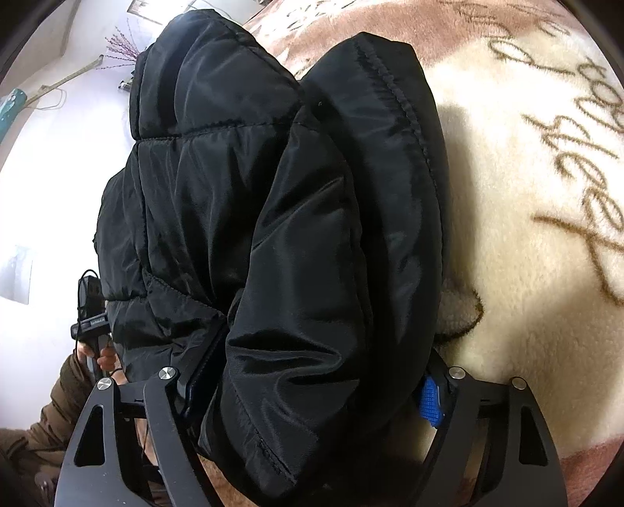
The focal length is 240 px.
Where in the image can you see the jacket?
(242, 203)

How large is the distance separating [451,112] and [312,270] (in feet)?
0.452

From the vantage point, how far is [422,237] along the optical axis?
71mm

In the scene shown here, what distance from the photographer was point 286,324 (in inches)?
2.62

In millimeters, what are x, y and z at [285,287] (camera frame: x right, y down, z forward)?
(-7, 7, 69)

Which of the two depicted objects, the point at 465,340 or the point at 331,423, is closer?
the point at 331,423

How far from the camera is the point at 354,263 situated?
0.226 feet

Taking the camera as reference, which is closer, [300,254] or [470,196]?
[300,254]

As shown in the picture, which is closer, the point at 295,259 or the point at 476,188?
the point at 295,259

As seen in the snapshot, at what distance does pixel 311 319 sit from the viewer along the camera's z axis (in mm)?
65

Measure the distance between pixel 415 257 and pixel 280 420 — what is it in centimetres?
6.3

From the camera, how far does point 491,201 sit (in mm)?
89

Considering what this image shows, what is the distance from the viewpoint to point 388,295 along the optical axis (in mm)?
73

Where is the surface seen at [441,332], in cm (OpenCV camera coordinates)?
(5.9, 3.1, 9.2)

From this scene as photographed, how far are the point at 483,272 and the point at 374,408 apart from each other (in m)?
0.072

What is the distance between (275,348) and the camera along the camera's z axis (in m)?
0.070

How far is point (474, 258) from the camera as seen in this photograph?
0.090m

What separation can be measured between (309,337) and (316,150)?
0.056m
